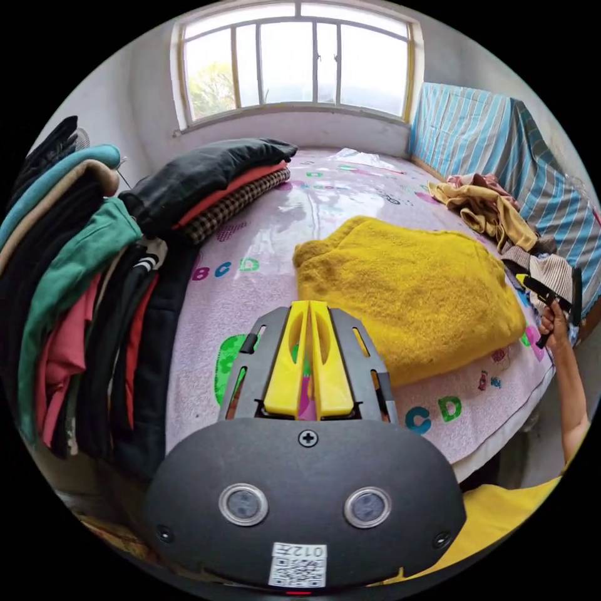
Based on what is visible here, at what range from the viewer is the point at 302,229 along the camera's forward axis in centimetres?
43.6

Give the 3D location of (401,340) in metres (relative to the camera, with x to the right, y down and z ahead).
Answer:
(0.117, 0.041, 0.188)

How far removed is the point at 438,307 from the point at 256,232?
1.389 feet

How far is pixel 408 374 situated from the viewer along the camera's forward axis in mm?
181

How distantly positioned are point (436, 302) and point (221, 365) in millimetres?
317

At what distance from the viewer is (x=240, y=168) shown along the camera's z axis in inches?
15.02

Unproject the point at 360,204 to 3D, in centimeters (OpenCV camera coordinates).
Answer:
(20.3, -35.7, 54.4)

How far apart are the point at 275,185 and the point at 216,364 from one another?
670mm

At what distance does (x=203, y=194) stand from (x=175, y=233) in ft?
0.393

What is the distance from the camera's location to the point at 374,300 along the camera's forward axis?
225 mm

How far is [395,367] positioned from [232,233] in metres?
0.472

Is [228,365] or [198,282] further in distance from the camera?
[198,282]

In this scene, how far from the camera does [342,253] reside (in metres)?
0.272

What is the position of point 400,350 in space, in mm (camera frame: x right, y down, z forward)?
(113, 52, 182)

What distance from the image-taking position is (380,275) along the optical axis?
24.2 cm

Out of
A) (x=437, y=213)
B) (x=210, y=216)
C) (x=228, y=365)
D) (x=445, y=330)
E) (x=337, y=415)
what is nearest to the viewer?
(x=337, y=415)

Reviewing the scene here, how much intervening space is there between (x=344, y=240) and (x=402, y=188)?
766 millimetres

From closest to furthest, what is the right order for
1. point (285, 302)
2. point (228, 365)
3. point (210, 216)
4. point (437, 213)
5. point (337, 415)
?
point (337, 415)
point (228, 365)
point (285, 302)
point (210, 216)
point (437, 213)

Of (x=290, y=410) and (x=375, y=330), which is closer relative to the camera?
(x=290, y=410)

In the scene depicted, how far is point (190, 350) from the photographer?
24.9 centimetres

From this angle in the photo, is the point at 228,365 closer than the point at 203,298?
Yes

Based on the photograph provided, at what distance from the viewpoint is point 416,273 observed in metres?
0.233

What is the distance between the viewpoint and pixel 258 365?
77 millimetres
